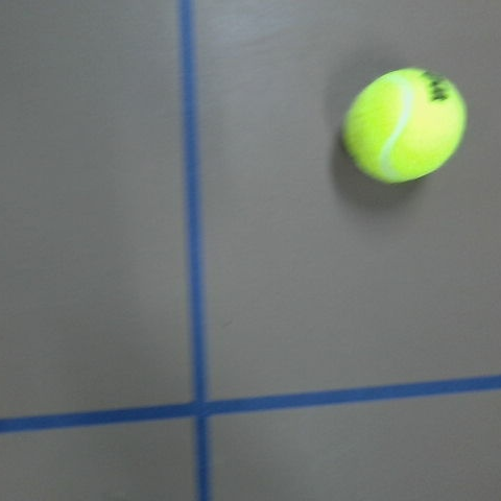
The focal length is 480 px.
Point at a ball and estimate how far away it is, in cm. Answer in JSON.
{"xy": [404, 125], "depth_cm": 28.0}
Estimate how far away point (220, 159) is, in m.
0.34
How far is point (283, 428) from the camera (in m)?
0.34
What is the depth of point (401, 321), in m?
0.34
